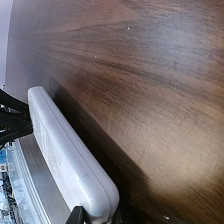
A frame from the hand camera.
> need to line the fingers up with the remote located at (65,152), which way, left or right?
left
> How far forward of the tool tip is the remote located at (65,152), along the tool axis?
about 0.017 m
